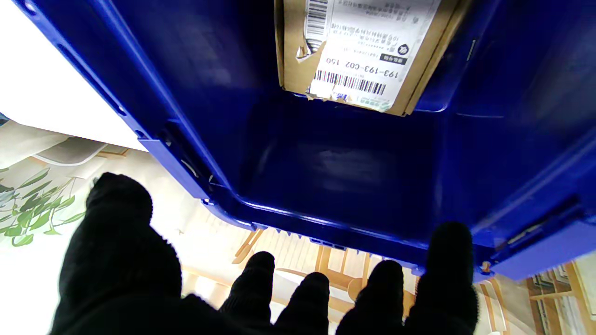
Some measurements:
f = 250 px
- Estimate depth: pixel (384, 247). Roughly is fine.
- Maybe 18 centimetres.
- How far away does the package near (358, 51) sit from the point where this was shot? Roughly is fine.
- Its depth is about 17 centimetres.
- I need to know: is pixel (443, 114) over 40 centimetres from the camera?
- no
- Of pixel (160, 206) and pixel (124, 50), which sits deeper in the scene?
- Farther: pixel (160, 206)
